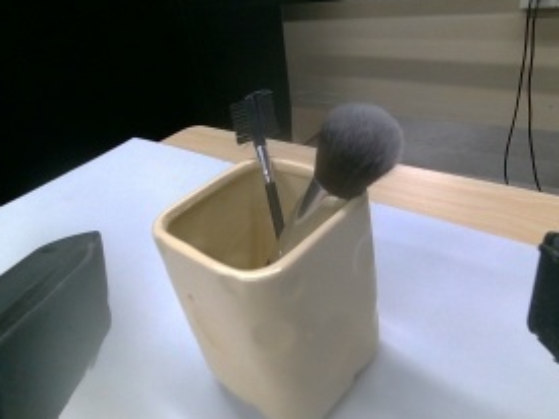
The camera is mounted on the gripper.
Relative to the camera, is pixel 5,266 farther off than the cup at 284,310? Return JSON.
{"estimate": true}
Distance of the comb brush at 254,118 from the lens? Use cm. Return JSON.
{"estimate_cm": 23.2}
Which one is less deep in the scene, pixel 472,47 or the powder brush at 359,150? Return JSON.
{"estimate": "powder brush at 359,150"}
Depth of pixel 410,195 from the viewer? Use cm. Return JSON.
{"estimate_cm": 41.5}
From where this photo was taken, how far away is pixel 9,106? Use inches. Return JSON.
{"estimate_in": 34.5}
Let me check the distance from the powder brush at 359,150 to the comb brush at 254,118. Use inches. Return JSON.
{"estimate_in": 3.1}
